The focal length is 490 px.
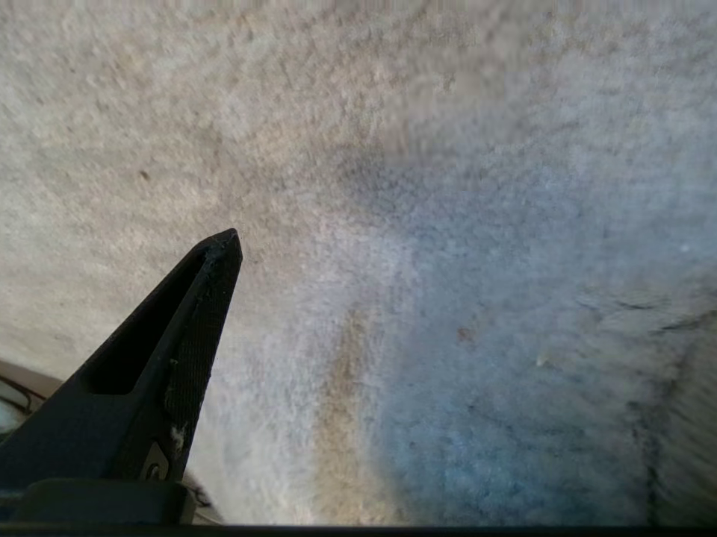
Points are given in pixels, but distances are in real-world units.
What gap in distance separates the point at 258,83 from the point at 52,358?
53.4cm

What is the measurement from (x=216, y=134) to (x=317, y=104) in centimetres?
4.3

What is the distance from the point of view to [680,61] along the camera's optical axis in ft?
0.30

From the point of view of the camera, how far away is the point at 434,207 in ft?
0.50

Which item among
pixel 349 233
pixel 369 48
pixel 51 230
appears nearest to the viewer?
pixel 369 48

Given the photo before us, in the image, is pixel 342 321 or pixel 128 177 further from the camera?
pixel 342 321

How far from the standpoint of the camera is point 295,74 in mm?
132

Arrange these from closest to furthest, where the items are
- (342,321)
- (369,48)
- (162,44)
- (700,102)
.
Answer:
1. (700,102)
2. (369,48)
3. (162,44)
4. (342,321)

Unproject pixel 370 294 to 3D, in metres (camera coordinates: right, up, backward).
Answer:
(0.005, -0.012, -0.205)

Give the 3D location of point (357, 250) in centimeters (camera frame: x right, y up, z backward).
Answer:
(0.0, 0.7, -18.4)

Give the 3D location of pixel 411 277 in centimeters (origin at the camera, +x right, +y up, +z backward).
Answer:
(2.0, -0.4, -18.4)

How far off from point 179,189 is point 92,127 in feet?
0.12

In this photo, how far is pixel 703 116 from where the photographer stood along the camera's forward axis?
0.325 feet

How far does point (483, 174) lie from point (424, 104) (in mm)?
26

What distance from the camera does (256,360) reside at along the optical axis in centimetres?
30.7

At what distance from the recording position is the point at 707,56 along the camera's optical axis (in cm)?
9.1

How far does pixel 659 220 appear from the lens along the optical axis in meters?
0.12

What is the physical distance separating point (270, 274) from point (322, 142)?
9.0cm

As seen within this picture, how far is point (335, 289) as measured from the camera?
21.2cm

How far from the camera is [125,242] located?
25.1cm

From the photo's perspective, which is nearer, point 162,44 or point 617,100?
point 617,100

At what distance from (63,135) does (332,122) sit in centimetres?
12.2

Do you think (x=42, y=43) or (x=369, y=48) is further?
(x=42, y=43)
